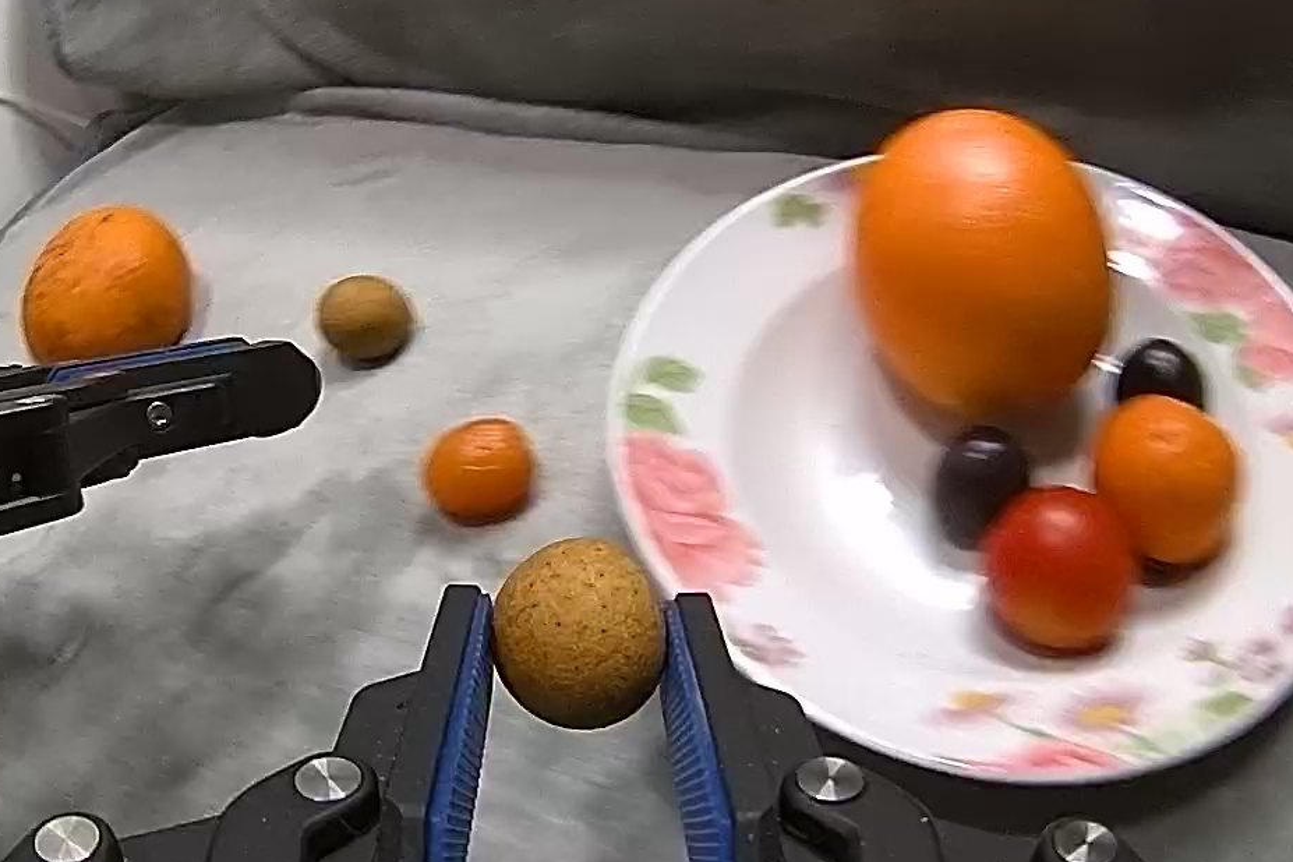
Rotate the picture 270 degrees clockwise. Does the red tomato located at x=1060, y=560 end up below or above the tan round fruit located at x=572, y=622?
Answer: Above.
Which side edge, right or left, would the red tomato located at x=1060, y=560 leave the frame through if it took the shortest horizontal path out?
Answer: Right.
